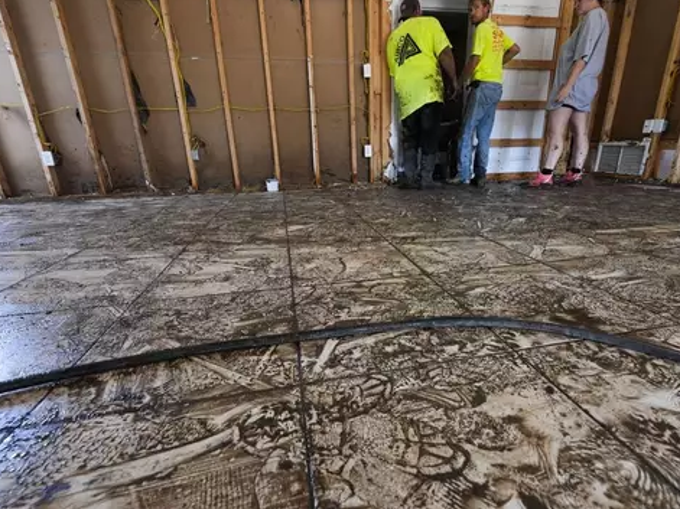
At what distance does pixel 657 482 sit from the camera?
18.5 inches

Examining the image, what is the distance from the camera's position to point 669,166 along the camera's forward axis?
3.56 metres

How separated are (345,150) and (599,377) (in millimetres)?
3901

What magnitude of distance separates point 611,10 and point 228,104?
463 centimetres

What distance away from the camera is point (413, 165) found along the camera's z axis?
3811mm

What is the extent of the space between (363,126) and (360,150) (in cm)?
28

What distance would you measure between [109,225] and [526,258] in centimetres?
253

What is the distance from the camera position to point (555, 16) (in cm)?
392

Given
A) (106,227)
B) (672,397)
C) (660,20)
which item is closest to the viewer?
(672,397)

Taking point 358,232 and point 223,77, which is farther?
point 223,77

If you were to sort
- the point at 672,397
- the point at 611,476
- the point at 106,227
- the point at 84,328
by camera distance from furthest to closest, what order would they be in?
the point at 106,227 → the point at 84,328 → the point at 672,397 → the point at 611,476

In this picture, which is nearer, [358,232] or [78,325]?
[78,325]

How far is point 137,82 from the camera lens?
153 inches

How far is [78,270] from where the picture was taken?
1.61 metres

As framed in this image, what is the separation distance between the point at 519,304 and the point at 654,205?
2414 mm

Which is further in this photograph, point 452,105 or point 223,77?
point 452,105

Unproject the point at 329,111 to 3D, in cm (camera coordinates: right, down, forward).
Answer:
(-9, -162, 415)

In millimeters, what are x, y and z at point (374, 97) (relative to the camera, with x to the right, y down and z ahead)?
(411, -1776, 4085)

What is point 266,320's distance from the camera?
105cm

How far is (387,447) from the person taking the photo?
1.88 ft

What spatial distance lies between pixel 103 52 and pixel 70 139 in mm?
917

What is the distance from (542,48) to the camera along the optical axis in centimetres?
400

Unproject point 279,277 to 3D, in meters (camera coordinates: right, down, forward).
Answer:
(-0.22, 0.09, 1.39)
